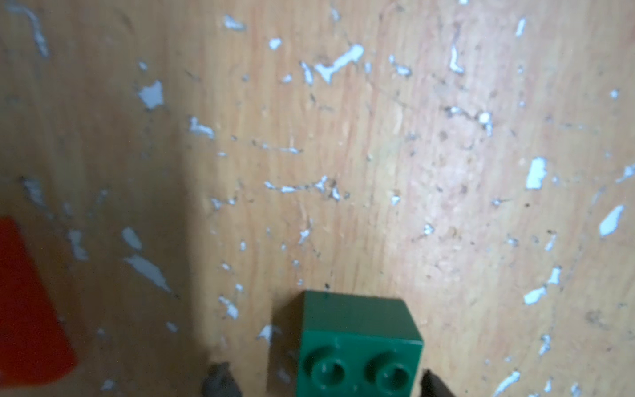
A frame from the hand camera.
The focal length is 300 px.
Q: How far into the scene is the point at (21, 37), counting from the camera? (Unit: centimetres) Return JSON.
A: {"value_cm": 7.3}
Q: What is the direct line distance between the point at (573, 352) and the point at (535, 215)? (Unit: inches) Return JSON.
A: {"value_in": 2.1}
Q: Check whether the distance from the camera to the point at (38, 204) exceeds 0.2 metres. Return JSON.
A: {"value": false}
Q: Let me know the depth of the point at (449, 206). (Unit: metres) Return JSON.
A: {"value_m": 0.087}
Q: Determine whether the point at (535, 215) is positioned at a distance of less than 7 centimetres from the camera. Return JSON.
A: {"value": false}
